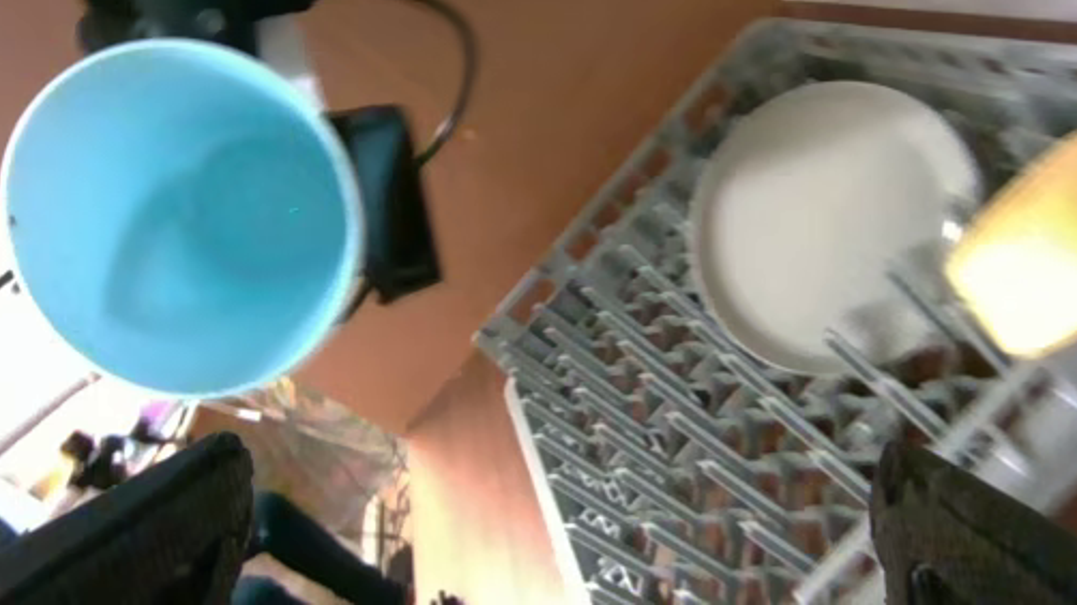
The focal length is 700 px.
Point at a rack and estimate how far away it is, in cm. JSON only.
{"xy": [779, 455], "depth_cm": 47.8}
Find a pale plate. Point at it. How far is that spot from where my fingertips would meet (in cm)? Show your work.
Where the fingertips would meet: at (556, 473), depth ≈ 9.5 cm
Pale plate: at (837, 219), depth ≈ 45.5 cm
Forward = object depth − fingertip depth = 45.5 − 9.5 = 36.0 cm
Right of the fingertips ≈ 18.3 cm
Down from the fingertips ≈ -3.3 cm
Straight-line distance = √(forward² + right² + down²) = √(36.0² + 18.3² + (-3.3)²) = 40.5 cm
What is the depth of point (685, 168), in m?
0.757
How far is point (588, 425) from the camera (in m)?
0.656
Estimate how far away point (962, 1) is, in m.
0.634
